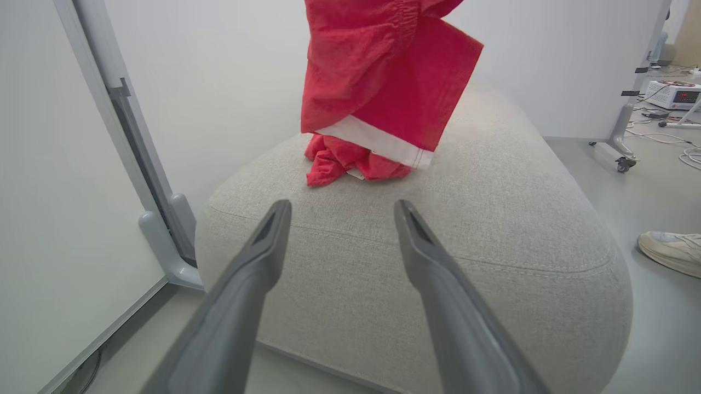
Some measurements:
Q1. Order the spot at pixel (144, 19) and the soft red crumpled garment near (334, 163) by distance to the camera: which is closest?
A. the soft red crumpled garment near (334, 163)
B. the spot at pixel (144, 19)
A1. A.

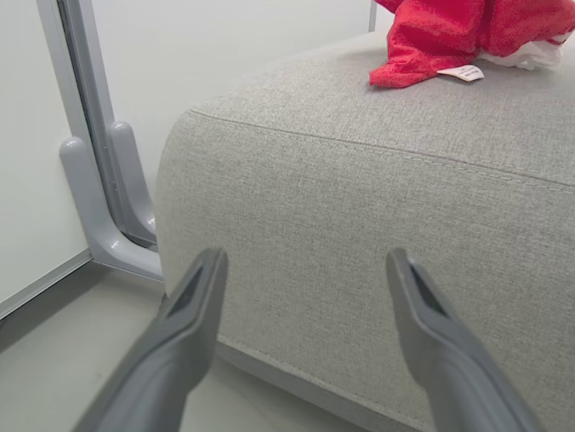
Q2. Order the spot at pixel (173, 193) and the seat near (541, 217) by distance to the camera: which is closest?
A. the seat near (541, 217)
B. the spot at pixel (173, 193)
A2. A.

